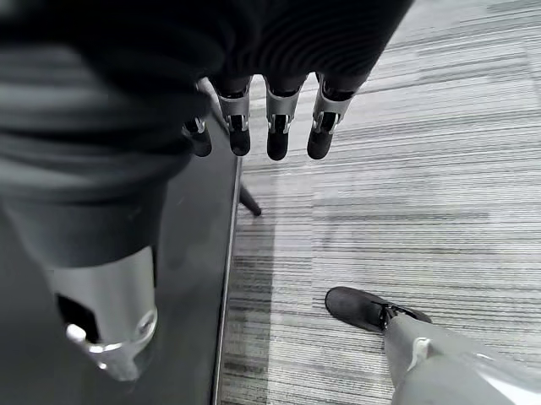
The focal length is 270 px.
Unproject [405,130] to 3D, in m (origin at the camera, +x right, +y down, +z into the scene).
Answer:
(0.327, -0.190, 0.593)

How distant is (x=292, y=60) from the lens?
6.5cm

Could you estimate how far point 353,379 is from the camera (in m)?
0.492

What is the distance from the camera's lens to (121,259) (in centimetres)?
7.5

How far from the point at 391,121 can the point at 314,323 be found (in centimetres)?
47.8

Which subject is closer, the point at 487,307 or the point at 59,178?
the point at 59,178

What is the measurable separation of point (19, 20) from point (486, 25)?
901 millimetres

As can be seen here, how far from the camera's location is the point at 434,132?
57.5 cm

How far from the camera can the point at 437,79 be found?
1.981 ft

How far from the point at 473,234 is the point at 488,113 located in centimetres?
26.8

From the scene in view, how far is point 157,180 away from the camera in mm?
74

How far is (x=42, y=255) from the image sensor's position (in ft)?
0.228

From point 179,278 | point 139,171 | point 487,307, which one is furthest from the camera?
point 487,307

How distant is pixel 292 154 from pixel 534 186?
0.475 meters

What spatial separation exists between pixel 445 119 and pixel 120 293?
0.708 m

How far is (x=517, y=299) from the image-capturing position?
0.461 m

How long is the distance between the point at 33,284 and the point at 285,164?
56.4 cm

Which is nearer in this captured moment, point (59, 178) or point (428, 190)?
point (59, 178)

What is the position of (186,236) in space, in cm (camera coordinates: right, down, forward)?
(-8.2, 2.4, 30.4)

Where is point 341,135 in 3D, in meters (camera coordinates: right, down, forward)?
(0.199, -0.191, 0.631)

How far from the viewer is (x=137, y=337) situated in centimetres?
8.1

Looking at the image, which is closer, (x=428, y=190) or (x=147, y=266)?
(x=147, y=266)

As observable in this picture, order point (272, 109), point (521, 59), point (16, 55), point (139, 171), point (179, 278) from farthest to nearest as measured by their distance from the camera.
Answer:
point (521, 59) → point (179, 278) → point (272, 109) → point (139, 171) → point (16, 55)
